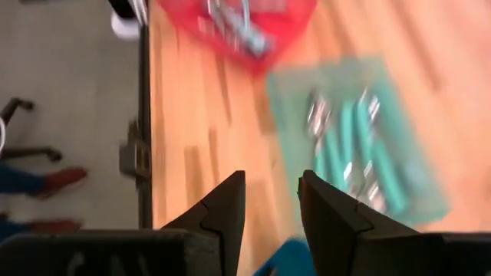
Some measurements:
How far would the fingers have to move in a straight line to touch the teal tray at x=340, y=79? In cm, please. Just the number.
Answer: 39.4
